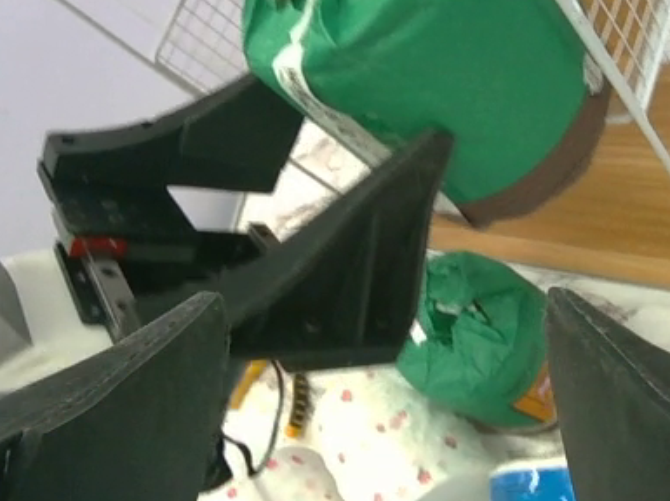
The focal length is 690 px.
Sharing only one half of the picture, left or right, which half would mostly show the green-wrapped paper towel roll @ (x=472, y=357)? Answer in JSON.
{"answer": "right"}
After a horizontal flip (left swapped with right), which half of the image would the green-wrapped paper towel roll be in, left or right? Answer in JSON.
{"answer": "left"}
